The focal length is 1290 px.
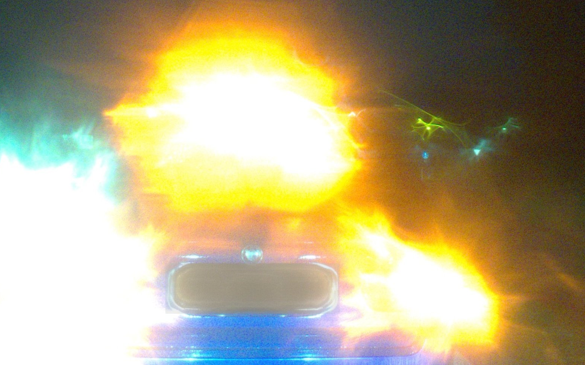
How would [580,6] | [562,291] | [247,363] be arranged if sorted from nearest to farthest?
[247,363], [562,291], [580,6]

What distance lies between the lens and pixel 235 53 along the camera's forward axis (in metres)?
5.27

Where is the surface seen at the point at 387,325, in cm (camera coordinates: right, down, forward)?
(39, 58, 530)

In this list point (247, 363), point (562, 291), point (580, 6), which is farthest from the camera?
point (580, 6)

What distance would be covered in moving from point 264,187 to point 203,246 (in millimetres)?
346

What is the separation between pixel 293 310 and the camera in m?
5.24

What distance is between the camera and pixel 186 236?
5.27 meters

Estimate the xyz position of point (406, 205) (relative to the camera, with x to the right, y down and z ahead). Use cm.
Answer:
(47, 10, 530)

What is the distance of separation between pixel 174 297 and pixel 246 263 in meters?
0.33

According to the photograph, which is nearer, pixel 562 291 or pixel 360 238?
pixel 360 238

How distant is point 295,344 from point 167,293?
56 cm

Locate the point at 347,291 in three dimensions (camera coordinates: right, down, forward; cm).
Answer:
(22, 44, 524)

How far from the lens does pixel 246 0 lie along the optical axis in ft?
17.1

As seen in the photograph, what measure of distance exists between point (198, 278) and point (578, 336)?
574cm

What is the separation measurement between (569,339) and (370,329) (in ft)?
17.1

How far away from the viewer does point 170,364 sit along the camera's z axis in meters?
5.20

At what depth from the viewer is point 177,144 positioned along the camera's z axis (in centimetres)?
532

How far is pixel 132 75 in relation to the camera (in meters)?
5.42

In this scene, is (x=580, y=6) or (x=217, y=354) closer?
(x=217, y=354)

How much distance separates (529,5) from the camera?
40396 millimetres

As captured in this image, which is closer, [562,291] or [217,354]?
[217,354]

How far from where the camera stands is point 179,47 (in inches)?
210

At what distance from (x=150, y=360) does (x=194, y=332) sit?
213mm
